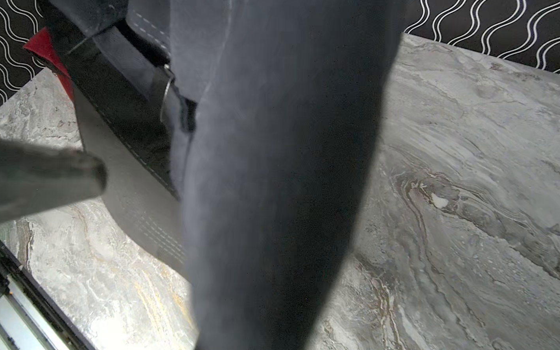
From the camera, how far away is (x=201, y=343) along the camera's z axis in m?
0.064

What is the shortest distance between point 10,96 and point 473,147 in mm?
961

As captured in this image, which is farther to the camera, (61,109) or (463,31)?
(463,31)

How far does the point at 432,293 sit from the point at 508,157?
0.766 feet

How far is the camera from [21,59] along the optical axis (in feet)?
1.683

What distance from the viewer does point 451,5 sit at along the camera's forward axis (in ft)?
1.688

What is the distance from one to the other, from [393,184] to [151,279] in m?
0.373

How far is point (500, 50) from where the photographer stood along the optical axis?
1.779ft

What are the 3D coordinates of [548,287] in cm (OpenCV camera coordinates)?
(30.9, 12.0, 38.5)

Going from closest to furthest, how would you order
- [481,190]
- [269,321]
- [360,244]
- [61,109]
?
[269,321], [360,244], [481,190], [61,109]

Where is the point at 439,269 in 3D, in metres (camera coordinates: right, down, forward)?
(0.194, 0.109, 0.386)

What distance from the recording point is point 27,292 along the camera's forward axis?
0.340 m

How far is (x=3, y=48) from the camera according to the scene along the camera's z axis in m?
0.473

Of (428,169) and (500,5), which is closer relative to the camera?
(428,169)

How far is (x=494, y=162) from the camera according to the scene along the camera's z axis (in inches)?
17.76

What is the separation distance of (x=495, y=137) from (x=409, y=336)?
12.35 inches

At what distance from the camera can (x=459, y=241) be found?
1.317ft

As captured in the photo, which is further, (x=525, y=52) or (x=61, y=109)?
(x=525, y=52)

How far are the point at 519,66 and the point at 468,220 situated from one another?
311mm

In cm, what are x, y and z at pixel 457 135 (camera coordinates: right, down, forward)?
(27.3, -6.1, 46.8)

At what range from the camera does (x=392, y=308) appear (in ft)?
1.197

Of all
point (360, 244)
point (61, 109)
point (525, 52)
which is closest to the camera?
point (360, 244)

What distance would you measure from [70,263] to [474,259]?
55.4 centimetres
